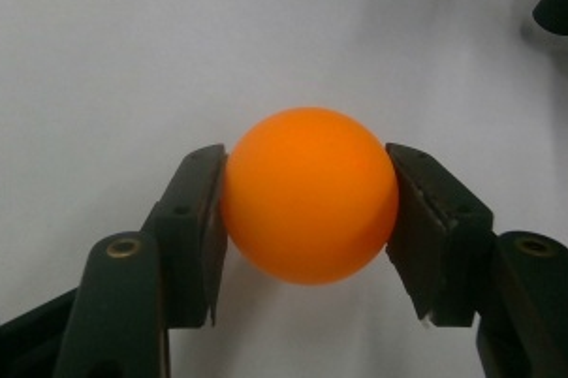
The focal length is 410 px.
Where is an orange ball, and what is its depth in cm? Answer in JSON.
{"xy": [311, 185], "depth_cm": 6.9}
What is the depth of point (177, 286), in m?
0.073
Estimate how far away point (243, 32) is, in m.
0.185
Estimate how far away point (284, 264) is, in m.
0.075
